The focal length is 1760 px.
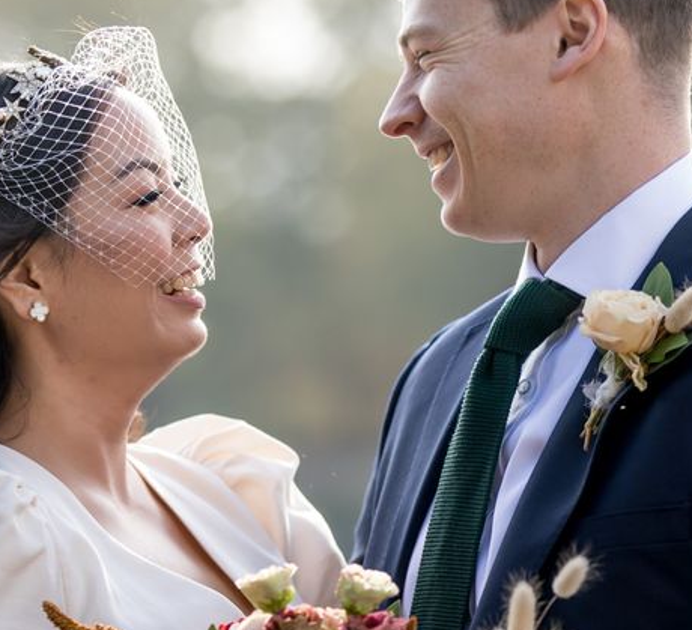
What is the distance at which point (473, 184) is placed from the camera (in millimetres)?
3971

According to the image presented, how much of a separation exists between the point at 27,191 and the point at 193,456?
0.97 metres

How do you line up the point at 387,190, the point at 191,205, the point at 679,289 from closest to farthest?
the point at 679,289 → the point at 191,205 → the point at 387,190

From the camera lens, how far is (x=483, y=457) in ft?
12.3

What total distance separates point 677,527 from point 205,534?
1.39m

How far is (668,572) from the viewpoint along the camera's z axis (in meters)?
3.26

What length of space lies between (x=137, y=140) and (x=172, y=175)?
0.42 ft

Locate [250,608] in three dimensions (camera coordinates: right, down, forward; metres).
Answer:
(-0.23, 0.71, 4.23)

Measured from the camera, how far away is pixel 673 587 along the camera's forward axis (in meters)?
3.26

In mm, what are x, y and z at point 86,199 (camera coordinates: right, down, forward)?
(-606, -271, 4096)

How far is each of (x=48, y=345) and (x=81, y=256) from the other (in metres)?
0.24

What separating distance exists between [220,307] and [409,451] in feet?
130

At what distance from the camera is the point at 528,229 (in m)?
3.96

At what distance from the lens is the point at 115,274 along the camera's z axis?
13.4 ft

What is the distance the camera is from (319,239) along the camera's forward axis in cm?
4497

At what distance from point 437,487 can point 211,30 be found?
42.5 metres

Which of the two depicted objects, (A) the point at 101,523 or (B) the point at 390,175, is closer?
(A) the point at 101,523

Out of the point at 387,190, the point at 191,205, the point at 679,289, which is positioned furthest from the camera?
the point at 387,190

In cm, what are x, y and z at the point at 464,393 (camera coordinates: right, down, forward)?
(27, 18, 409)

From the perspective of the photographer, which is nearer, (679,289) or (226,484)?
(679,289)

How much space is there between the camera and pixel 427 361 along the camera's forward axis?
14.7ft

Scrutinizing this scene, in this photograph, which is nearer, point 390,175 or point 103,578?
point 103,578

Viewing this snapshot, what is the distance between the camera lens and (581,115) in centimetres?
385
